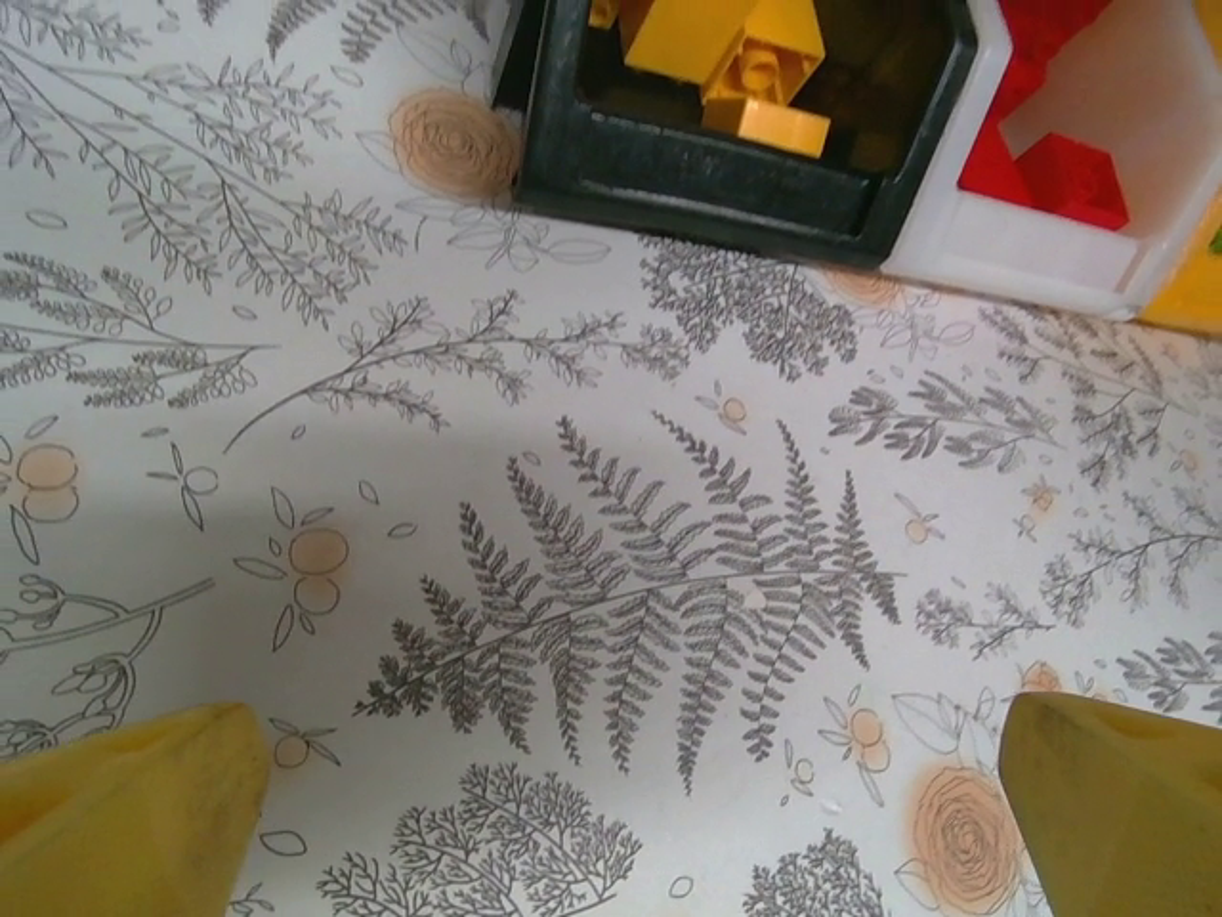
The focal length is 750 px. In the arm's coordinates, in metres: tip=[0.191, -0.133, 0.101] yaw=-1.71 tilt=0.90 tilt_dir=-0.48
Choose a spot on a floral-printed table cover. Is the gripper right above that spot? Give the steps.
Floral-printed table cover: pixel (650, 574)
Going straight down, the gripper lands at: (476, 742)
Offset right in the image: about 0.045 m
Offset up in the image: about 0.043 m
Image right, in the arm's axes = (cos(yaw), sin(yaw)) = (cos(-1.71), sin(-1.71)) = (-0.139, -0.990)
Image up, in the arm's axes = (-sin(yaw), cos(yaw)) = (0.990, -0.139)
Move = offset right * image right + offset up * image up = 0.045 * (-0.139, -0.990) + 0.043 * (0.990, -0.139) = (0.036, -0.051) m
New position = tip + move = (0.191, -0.133) + (0.036, -0.051) = (0.227, -0.184) m
Distance to move = sqrt(0.036^2 + (-0.051)^2) = 0.062 m
Lined up (within 0.02 m)? 0.062 >= 0.02, so no
